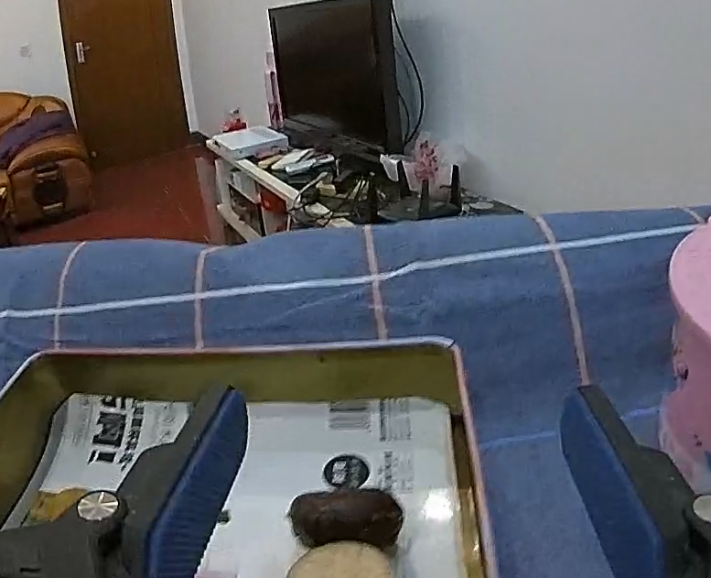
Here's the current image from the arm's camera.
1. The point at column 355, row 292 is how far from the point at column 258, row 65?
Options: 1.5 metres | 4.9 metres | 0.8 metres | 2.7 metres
2.7 metres
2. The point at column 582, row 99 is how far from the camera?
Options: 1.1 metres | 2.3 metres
1.1 metres
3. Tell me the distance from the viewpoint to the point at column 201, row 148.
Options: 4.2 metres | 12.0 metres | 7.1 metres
4.2 metres
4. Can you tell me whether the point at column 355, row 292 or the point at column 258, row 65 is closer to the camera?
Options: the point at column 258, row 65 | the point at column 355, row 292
the point at column 355, row 292
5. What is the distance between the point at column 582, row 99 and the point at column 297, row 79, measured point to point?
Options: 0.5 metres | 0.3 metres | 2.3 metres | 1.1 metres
1.1 metres
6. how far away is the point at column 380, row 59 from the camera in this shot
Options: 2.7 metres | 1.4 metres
1.4 metres
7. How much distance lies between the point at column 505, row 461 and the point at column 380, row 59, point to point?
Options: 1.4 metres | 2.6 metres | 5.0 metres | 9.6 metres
1.4 metres
